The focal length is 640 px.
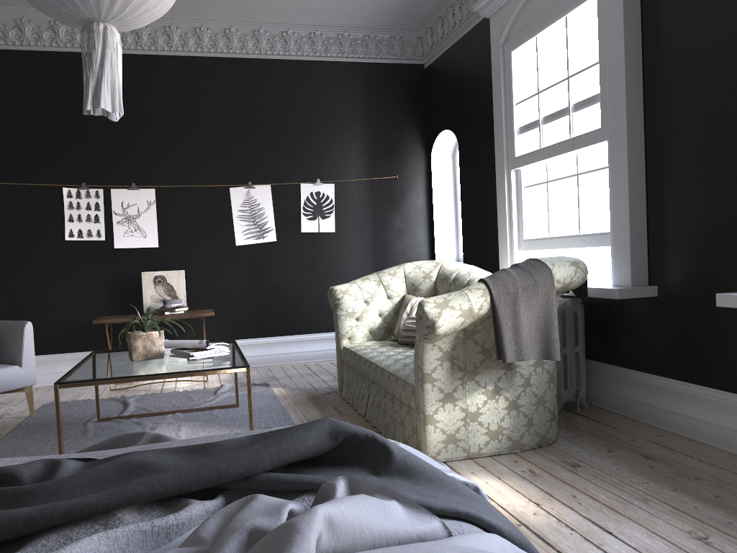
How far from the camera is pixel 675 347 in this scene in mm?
3982

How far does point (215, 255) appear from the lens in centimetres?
723

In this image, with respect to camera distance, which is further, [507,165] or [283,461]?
[507,165]

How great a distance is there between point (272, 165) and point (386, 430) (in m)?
4.14

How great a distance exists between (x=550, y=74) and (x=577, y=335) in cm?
205

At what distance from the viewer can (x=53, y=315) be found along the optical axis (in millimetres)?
6802

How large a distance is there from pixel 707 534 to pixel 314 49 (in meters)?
6.43

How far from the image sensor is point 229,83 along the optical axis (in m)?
7.20

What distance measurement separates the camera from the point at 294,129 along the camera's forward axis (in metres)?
7.42

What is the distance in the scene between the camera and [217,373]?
150 inches

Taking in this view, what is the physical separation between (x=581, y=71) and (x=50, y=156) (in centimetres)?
535

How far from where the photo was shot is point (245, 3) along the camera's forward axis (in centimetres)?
669

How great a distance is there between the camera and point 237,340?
24.0ft

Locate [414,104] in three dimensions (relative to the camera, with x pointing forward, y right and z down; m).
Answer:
(7.79, 0.56, -2.25)

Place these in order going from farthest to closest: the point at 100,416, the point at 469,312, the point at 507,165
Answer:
the point at 507,165 > the point at 100,416 > the point at 469,312

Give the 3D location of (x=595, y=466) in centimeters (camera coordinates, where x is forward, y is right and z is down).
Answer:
(343, 122, 96)

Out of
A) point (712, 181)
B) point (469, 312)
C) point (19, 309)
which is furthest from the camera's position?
point (19, 309)

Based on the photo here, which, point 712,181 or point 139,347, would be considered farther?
point 139,347

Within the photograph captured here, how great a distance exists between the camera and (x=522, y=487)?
3183 millimetres

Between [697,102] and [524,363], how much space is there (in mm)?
1814

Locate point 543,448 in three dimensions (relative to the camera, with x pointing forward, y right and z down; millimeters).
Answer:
(3798, 1043, 946)

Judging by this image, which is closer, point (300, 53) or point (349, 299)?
point (349, 299)

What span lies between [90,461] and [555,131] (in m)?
4.39
